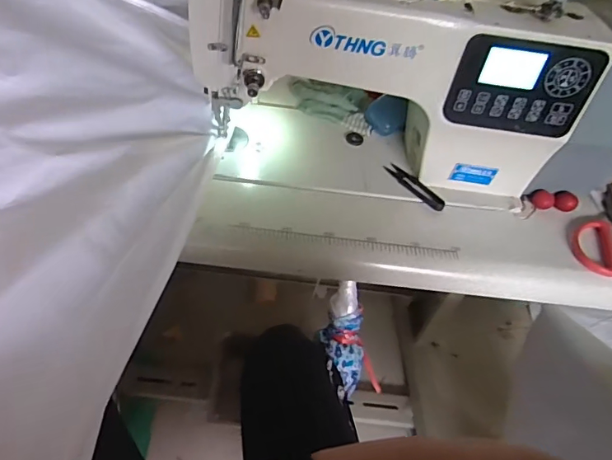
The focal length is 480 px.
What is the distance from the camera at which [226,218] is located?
0.57 metres

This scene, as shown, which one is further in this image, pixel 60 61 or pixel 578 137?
pixel 578 137

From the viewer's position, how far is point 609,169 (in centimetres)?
70.6

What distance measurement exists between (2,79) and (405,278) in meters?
0.56

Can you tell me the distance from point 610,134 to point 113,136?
0.64 meters

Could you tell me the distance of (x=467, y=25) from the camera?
52.2 cm

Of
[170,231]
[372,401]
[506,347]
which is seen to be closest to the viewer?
[170,231]

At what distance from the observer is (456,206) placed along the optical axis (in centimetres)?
66.3

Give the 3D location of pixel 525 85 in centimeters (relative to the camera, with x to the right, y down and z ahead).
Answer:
(24.2, -16.2, 55.8)

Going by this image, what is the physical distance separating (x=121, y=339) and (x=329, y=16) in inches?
15.09

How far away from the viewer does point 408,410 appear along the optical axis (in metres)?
1.29

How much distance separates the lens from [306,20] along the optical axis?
0.51 m

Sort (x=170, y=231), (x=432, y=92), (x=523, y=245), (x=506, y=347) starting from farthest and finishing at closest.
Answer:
(x=506, y=347), (x=523, y=245), (x=432, y=92), (x=170, y=231)

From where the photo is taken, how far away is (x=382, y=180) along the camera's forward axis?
0.68 m

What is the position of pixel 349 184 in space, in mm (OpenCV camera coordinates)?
(58, -64, 678)

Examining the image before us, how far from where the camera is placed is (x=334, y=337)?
77.1cm

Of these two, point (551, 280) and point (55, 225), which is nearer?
point (55, 225)

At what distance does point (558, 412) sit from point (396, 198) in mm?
592

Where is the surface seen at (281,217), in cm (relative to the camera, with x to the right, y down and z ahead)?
(-3.2, -1.6, 59.6)

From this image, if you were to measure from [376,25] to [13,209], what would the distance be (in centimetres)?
42.5

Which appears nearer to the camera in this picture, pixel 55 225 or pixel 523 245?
pixel 55 225

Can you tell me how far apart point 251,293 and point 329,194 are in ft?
2.81

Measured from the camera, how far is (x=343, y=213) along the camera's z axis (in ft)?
2.06
